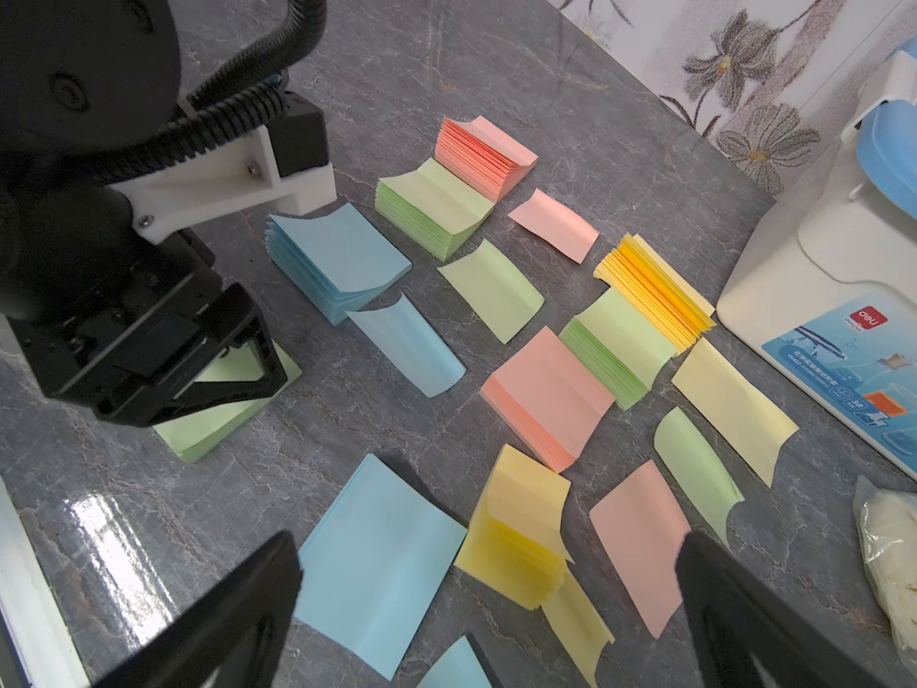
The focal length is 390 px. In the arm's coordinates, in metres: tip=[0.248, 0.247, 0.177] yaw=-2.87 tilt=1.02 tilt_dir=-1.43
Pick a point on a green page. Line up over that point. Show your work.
Green page: at (486, 278)
Going straight down, the gripper lands at: (431, 571)
Gap right in the image ≈ 0.032 m
Gap up in the image ≈ 0.211 m
Image right, in the arm's axes = (cos(yaw), sin(yaw)) = (cos(-2.87), sin(-2.87)) = (-0.963, -0.268)
Image up, in the arm's axes = (-sin(yaw), cos(yaw)) = (0.268, -0.963)
Move = gap right × image right + gap up × image up = 0.032 × (-0.963, -0.268) + 0.211 × (0.268, -0.963) = (0.026, -0.212) m
New position = tip + move = (0.248, 0.247) + (0.026, -0.212) = (0.274, 0.035) m
Distance to move = √(0.026² + (-0.212)²) = 0.214 m
Lined up to begin with (within 0.02 m)? 0.214 ≥ 0.02, so no
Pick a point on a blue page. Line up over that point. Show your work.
Blue page: at (379, 550)
Going straight down, the gripper lands at: (431, 571)
Gap right in the image ≈ -0.031 m
Gap up in the image ≈ 0.009 m
Image right, in the arm's axes = (cos(yaw), sin(yaw)) = (cos(-2.87), sin(-2.87)) = (-0.963, -0.268)
Image up, in the arm's axes = (-sin(yaw), cos(yaw)) = (0.268, -0.963)
Move = gap right × image right + gap up × image up = -0.031 × (-0.963, -0.268) + 0.009 × (0.268, -0.963) = (0.032, 0.000) m
New position = tip + move = (0.248, 0.247) + (0.032, 0.000) = (0.280, 0.247) m
Distance to move = √(0.032² + 0.000²) = 0.032 m
Lined up to begin with (within 0.02 m)? 0.032 ≥ 0.02, so no
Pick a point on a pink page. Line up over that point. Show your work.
Pink page: at (639, 519)
Going straight down, the gripper lands at: (431, 571)
Gap right in the image ≈ 0.146 m
Gap up in the image ≈ 0.032 m
Image right, in the arm's axes = (cos(yaw), sin(yaw)) = (cos(-2.87), sin(-2.87)) = (-0.963, -0.268)
Image up, in the arm's axes = (-sin(yaw), cos(yaw)) = (0.268, -0.963)
Move = gap right × image right + gap up × image up = 0.146 × (-0.963, -0.268) + 0.032 × (0.268, -0.963) = (-0.132, -0.070) m
New position = tip + move = (0.248, 0.247) + (-0.132, -0.070) = (0.116, 0.177) m
Distance to move = √((-0.132)² + (-0.070)²) = 0.149 m
Lined up to begin with (within 0.02 m)? 0.149 ≥ 0.02, so no
